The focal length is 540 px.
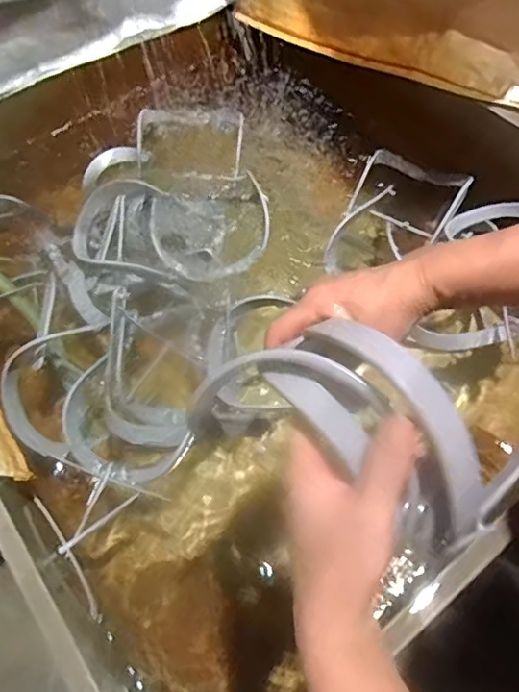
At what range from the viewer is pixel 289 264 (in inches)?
30.70

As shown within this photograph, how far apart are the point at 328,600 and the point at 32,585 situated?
0.341 metres

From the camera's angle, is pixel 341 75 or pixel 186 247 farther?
pixel 341 75

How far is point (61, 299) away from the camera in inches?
31.32

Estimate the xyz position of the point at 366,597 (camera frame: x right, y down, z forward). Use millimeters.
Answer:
(53, 125, 269)

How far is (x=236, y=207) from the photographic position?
0.824m

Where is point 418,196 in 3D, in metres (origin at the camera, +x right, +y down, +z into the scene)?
(0.252, -0.237, 0.858)

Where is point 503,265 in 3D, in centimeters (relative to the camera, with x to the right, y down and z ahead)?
(15.3, -5.0, 34.0)

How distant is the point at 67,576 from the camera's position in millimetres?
577

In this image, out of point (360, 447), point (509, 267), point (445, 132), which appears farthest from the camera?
point (445, 132)

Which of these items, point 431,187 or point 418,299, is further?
point 431,187

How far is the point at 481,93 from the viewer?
2.524 ft

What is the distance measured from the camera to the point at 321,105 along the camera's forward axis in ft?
3.013

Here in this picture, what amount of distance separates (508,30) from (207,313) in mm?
584

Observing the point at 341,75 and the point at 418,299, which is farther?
the point at 341,75

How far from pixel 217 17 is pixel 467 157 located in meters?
0.481

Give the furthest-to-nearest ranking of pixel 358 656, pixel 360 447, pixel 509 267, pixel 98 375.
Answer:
1. pixel 98 375
2. pixel 509 267
3. pixel 360 447
4. pixel 358 656

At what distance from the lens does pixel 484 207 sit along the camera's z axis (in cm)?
81.0

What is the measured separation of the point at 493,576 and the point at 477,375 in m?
0.271

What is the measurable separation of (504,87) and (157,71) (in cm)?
56.3

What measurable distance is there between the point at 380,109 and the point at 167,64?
0.374 meters

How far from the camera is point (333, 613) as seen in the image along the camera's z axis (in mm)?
265

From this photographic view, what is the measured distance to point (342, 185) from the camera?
843mm
